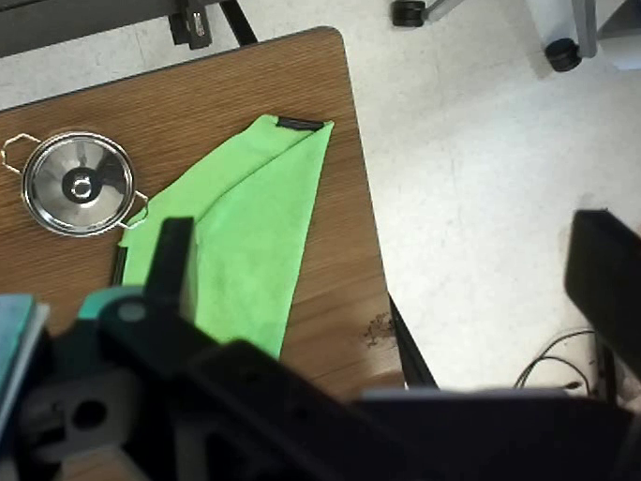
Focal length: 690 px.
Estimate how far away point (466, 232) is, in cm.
154.1
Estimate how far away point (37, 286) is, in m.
0.675
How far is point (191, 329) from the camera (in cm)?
10.8
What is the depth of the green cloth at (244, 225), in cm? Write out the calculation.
Physical size ~ 16.3 cm
Endpoints: (148, 203), (304, 240)
Size in pixels = sqrt((304 - 148)**2 + (240 - 203)**2) = 160 px
Depth = focal length * physical size / size in pixels = 690 * 16.3 / 160 = 70.3 cm
